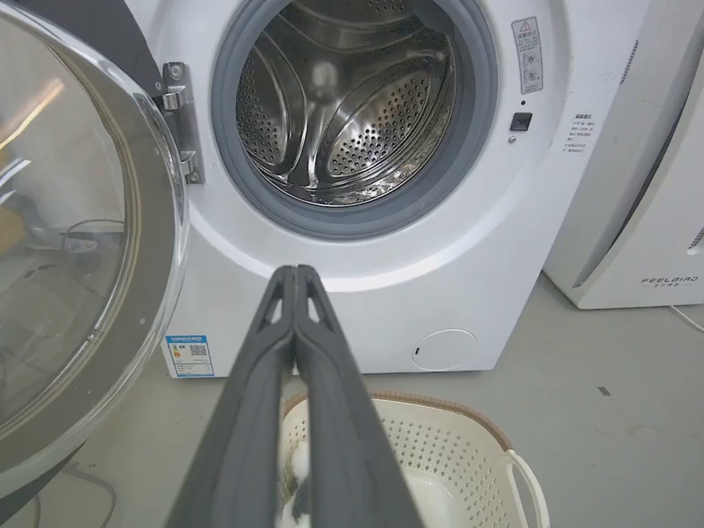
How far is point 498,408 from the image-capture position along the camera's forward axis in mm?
694

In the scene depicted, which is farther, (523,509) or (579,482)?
(579,482)

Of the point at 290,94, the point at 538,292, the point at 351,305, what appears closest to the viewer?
the point at 351,305

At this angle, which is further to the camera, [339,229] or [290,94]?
[290,94]

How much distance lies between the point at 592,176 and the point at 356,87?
0.563 metres

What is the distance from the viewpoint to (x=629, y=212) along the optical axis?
2.608 feet

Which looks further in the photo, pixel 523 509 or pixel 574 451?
pixel 574 451

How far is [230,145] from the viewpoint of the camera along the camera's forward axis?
42.6 cm

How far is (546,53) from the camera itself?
0.419 m

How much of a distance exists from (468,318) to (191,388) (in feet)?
1.712

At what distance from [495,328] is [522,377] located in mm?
181

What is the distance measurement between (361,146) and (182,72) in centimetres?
46.0

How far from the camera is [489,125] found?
1.525 feet

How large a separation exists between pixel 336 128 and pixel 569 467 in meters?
0.754

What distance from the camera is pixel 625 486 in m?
0.597

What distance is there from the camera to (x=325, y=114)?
2.535 ft

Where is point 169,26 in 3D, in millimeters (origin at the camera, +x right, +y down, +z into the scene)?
(-193, -254, 345)

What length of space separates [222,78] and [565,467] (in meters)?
0.763

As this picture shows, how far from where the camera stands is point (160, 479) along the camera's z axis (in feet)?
1.701

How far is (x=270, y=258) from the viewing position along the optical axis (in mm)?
526

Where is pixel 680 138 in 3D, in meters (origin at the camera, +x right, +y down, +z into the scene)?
(0.576, -0.221, 0.669)

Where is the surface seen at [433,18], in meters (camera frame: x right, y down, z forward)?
(0.093, -0.280, 0.409)

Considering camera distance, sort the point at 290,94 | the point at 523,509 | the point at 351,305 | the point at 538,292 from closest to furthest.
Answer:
the point at 523,509, the point at 351,305, the point at 290,94, the point at 538,292
